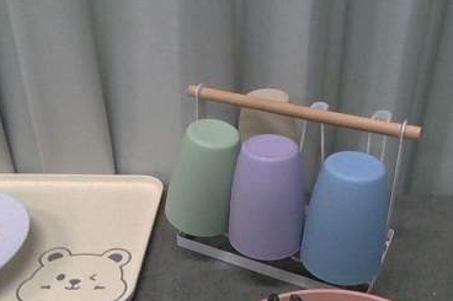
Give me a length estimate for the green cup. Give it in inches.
about 4.8 inches

